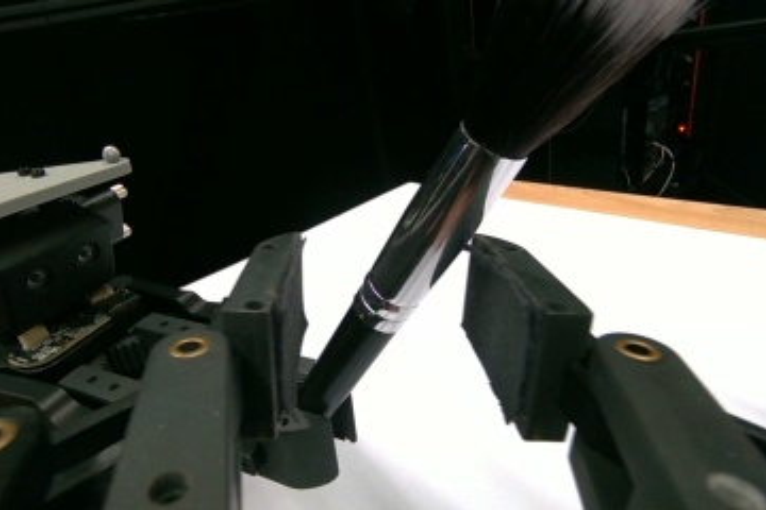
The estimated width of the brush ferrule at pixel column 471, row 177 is 0.012 metres.
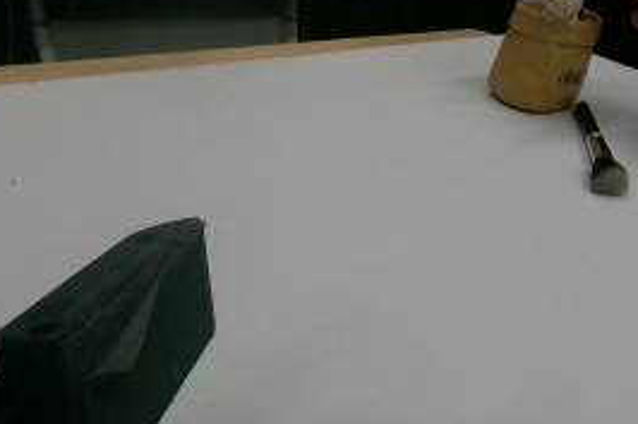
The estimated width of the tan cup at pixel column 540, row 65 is 0.074 metres.
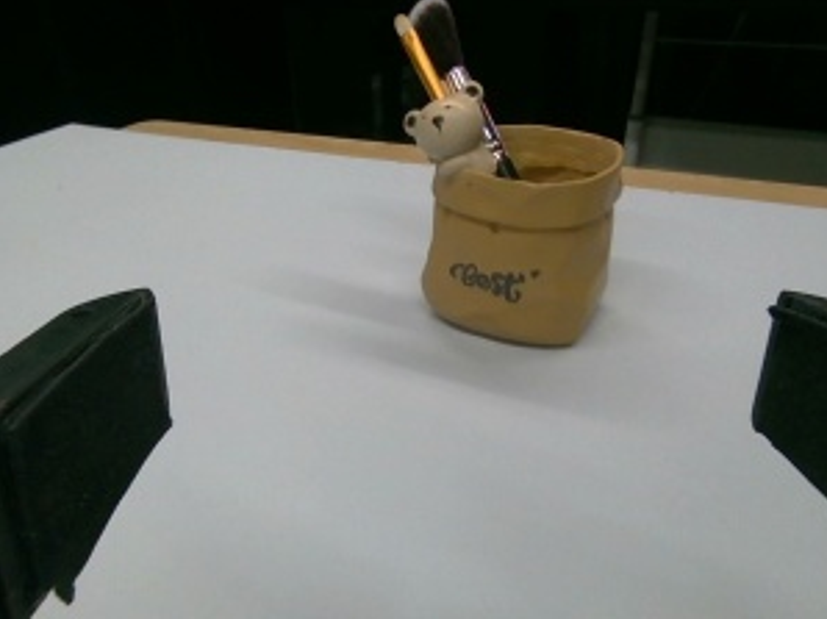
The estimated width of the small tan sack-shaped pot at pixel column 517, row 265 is 0.073 metres.
